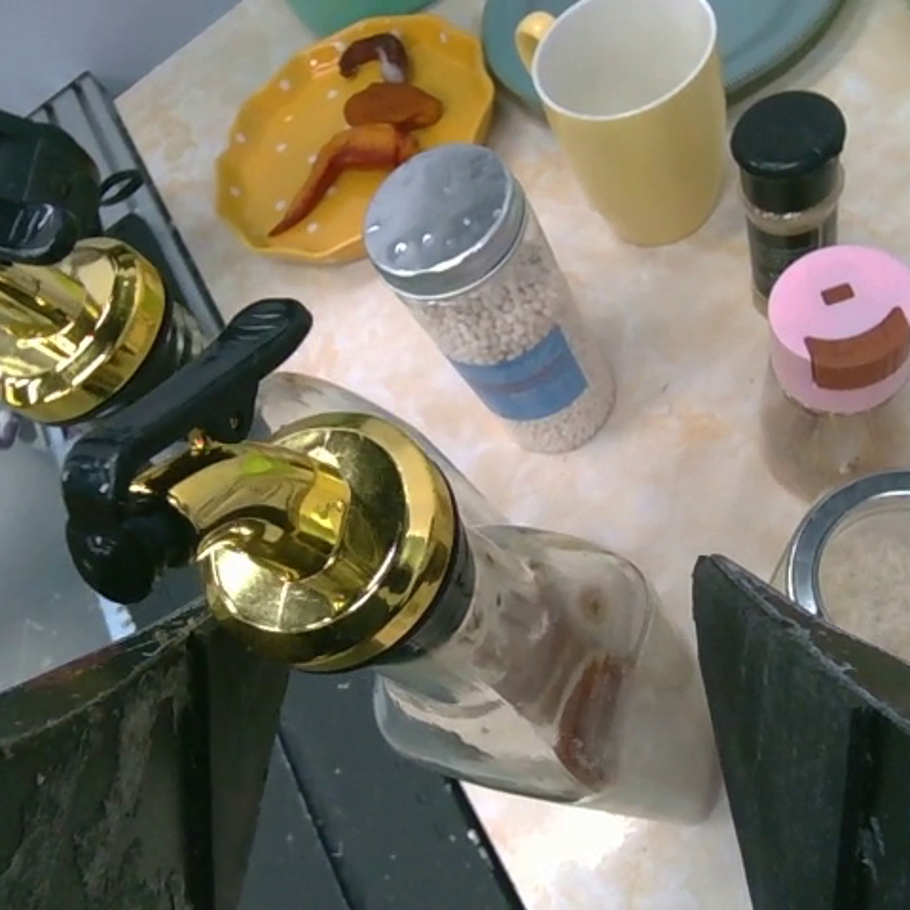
**If they were exactly equal in size, which would fill more of the frame: the gold pourer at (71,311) or the yellow mug?**
the gold pourer

**If the gold pourer were knocked directly away from the yellow mug, would it slide toward the left or right edge of the picture?**
left

**Sweeping the gripper from the image's left edge toward its right edge, which object does it meet first, the gold cap at (317,507) or the gold pourer?**
the gold pourer

**If the wrist turned the camera away from the yellow mug, would it be turning right or left?**
left

**Which of the gold pourer or the silver-lidded jar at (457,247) could the wrist camera touch with a longer straight move?**
the silver-lidded jar

**Were the two exactly the same model, which would appear bigger in this gripper's view, the silver-lidded jar or the gold cap at (317,507)?**
the gold cap

